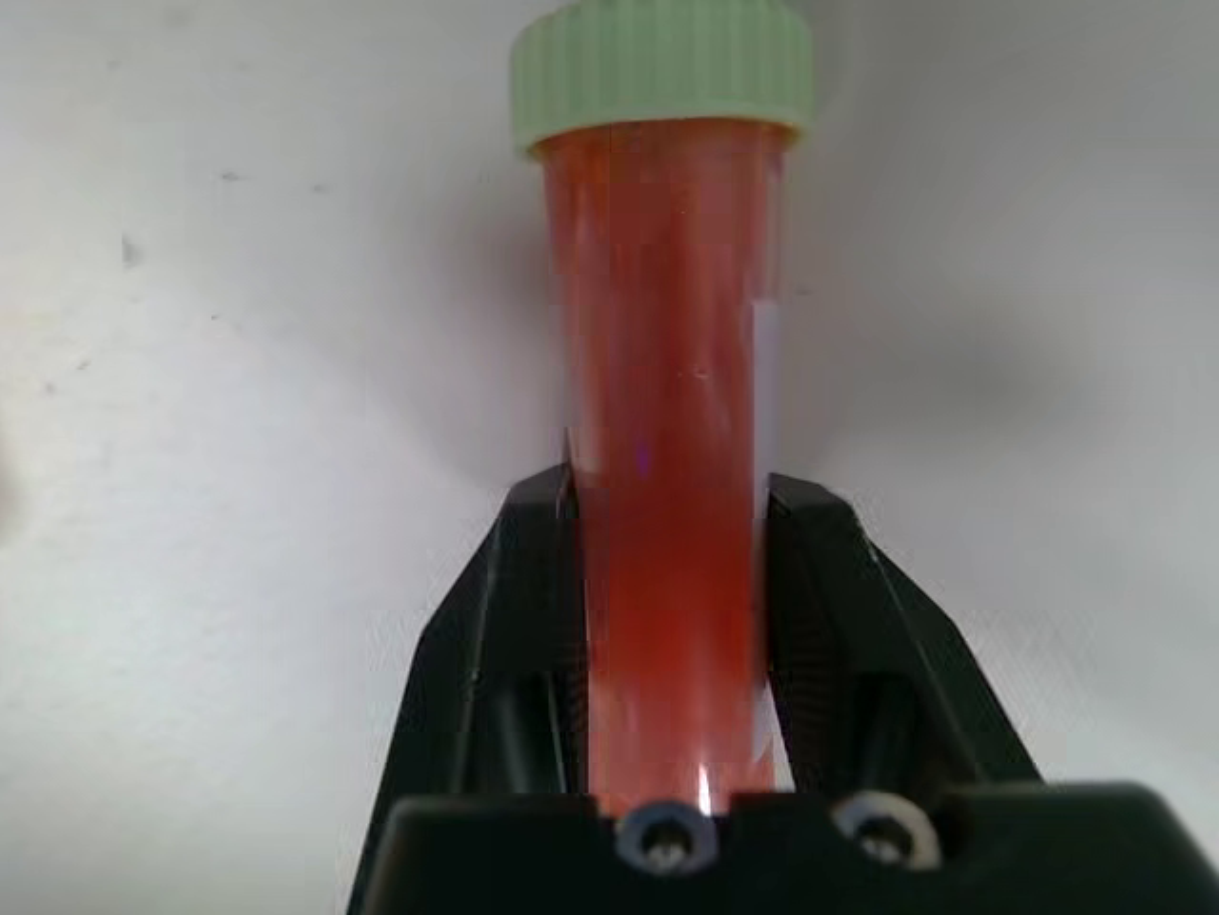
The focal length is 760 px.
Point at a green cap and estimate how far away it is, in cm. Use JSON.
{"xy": [599, 61], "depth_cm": 6.9}
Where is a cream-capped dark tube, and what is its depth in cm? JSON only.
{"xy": [658, 109], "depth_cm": 6.9}
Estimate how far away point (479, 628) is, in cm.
6.8
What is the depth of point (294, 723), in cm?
11.9
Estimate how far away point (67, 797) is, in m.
0.121
